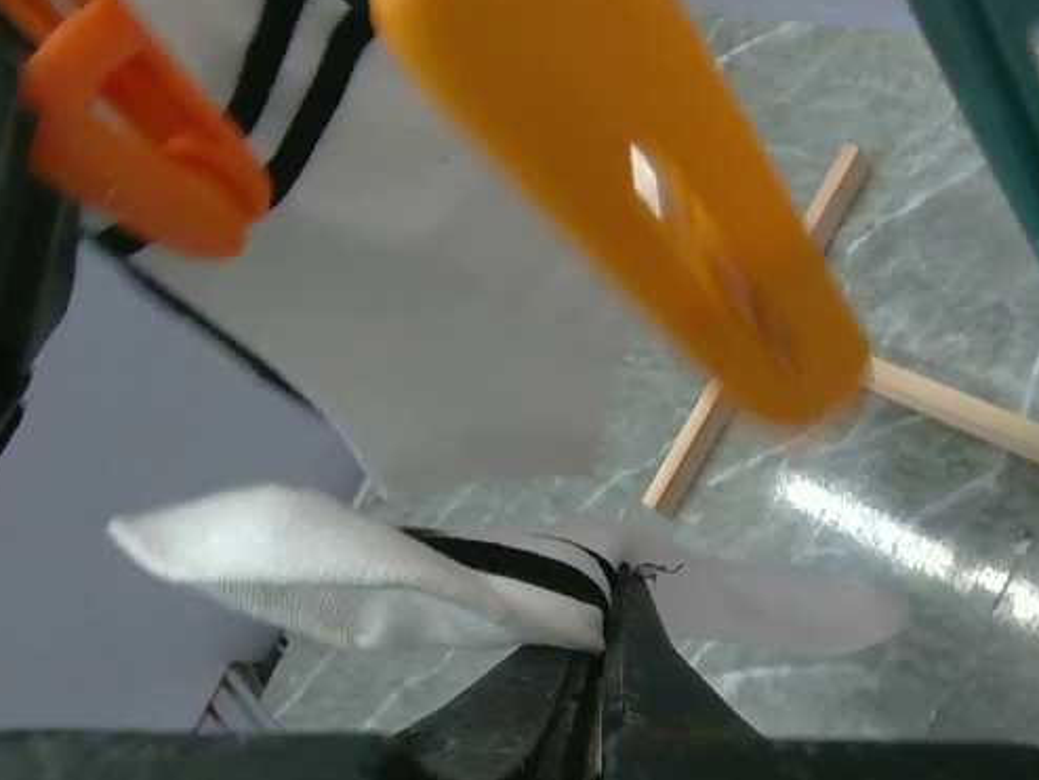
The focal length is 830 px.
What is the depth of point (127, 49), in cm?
9.4
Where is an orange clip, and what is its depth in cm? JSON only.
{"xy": [171, 171], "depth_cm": 10.1}
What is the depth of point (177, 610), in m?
0.718
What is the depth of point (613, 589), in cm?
13.2
